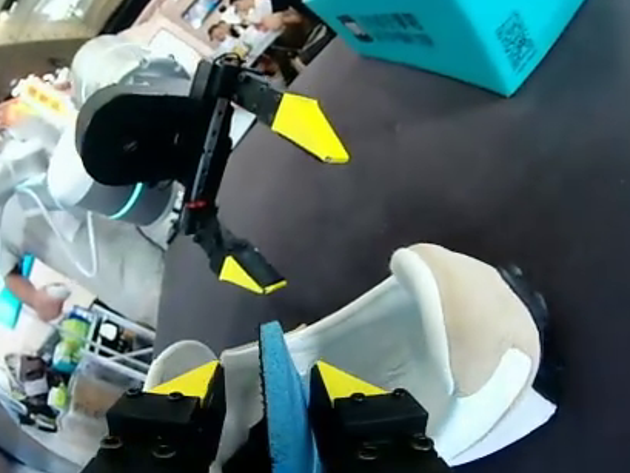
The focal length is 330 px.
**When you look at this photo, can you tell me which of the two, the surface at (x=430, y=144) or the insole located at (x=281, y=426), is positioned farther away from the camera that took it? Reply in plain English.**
That's the surface at (x=430, y=144).

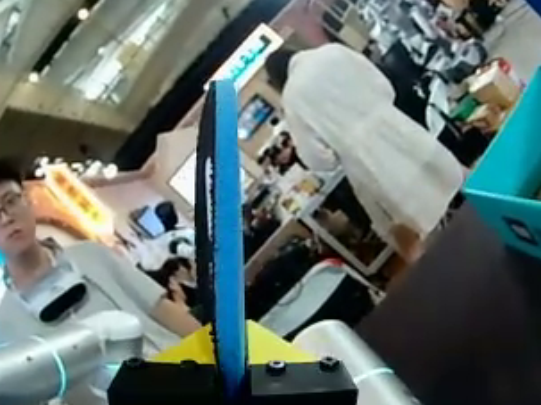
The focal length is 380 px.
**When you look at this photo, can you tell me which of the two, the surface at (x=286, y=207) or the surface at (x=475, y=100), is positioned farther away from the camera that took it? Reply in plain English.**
That's the surface at (x=286, y=207).

